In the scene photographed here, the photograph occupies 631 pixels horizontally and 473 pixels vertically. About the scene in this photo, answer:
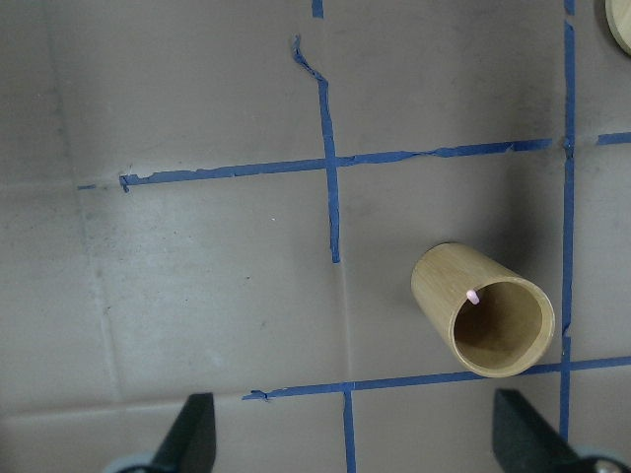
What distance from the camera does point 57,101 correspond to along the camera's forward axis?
1.412ft

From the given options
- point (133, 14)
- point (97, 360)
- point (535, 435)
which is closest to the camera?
point (535, 435)

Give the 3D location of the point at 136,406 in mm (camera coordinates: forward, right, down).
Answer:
(489, -199, 186)

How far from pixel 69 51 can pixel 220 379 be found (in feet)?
1.166

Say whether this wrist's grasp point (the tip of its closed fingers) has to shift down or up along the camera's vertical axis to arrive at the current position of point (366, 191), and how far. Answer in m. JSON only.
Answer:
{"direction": "up", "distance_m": 0.102}

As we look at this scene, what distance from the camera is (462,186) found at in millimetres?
454

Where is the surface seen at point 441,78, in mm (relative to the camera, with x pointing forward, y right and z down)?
(435, 114, -148)

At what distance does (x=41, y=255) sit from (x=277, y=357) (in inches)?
10.22

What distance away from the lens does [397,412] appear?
19.56 inches

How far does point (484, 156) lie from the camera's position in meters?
0.449

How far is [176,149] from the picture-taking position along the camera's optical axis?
0.441 meters

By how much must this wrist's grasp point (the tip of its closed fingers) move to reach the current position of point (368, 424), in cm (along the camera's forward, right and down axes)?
(33.9, 4.0, 14.9)

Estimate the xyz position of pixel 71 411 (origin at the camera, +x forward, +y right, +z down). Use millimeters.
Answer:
(489, -269, 192)

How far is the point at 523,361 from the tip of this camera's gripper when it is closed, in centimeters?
24.8

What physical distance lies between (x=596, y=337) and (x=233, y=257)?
1.296 feet

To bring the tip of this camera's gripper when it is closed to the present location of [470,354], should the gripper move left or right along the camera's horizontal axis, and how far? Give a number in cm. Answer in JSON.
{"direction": "right", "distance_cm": 11.2}

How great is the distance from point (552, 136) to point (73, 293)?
0.505 m

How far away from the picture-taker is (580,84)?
0.439 metres

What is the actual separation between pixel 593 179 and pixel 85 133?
50.1 centimetres

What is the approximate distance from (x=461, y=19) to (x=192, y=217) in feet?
1.049

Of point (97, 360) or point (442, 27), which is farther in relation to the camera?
point (97, 360)

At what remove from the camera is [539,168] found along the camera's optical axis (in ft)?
1.484

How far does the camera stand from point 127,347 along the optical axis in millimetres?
477

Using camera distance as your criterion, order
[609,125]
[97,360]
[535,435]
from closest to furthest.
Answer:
[535,435], [609,125], [97,360]

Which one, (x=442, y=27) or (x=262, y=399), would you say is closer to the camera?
(x=442, y=27)

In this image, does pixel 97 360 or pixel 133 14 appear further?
pixel 97 360

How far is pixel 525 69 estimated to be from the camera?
0.435m
